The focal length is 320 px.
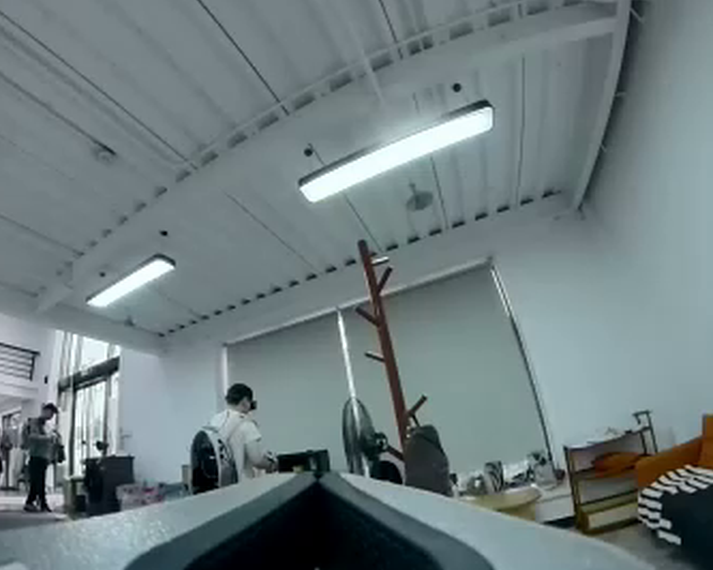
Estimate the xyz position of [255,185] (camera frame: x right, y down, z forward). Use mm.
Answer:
(-732, -747, 2297)

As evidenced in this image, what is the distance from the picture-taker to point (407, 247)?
3453 millimetres

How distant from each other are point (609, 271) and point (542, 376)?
1.181 meters

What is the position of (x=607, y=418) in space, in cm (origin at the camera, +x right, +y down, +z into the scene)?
(215.3, 107.4, 227.0)

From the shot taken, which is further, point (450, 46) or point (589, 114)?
point (589, 114)

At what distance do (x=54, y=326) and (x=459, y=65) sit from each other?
4546 mm

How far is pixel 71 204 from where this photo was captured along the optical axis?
1947 millimetres

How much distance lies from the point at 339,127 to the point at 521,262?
2.132 metres

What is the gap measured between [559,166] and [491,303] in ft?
4.694

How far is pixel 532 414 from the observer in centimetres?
266.0

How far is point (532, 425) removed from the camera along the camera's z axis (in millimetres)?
2626

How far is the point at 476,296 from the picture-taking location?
3238 mm

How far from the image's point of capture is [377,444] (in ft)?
7.507

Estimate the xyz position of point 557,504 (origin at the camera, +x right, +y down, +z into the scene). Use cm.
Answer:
(169.1, 173.6, 209.7)

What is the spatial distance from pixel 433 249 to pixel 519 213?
0.945 metres

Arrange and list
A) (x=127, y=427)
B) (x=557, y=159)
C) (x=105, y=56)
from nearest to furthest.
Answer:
1. (x=105, y=56)
2. (x=557, y=159)
3. (x=127, y=427)

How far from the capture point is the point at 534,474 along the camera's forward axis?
2304 mm

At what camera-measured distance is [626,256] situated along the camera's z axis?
7.900 feet

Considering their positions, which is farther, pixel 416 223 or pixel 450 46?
pixel 416 223

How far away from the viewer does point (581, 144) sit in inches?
91.57

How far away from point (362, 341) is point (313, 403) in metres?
0.896

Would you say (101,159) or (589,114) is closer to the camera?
(101,159)

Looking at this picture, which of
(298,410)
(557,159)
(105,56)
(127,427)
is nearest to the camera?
(105,56)
